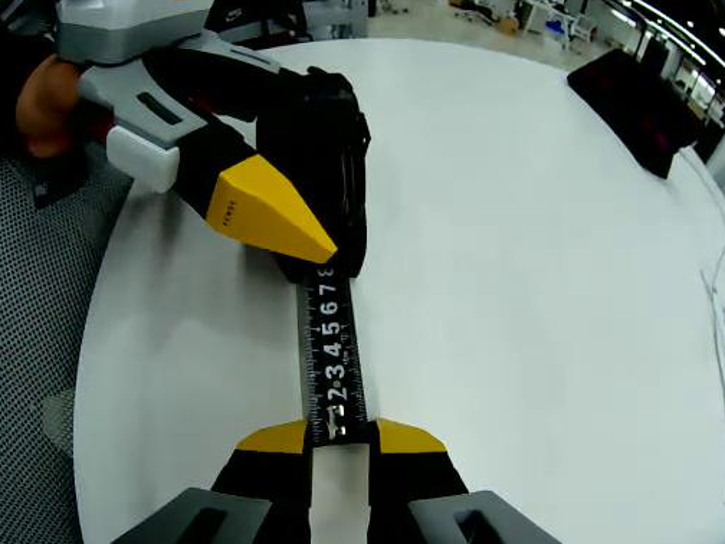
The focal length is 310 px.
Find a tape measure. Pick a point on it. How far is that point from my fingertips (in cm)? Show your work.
Where the fingertips would meet: at (349, 411), depth ~ 12.5 cm
Tape measure: at (333, 382), depth ~ 11.2 cm
Forward = object depth - fingertip depth = 11.2 - 12.5 = -1.3 cm
Right of the fingertips ~ -0.7 cm
Down from the fingertips ~ -1.9 cm
Straight-line distance = sqrt(forward**2 + right**2 + down**2) = sqrt((-1.3)**2 + (-0.7)**2 + (-1.9)**2) = 2.4 cm
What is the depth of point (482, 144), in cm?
21.5
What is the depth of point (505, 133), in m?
0.225
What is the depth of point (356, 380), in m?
0.113
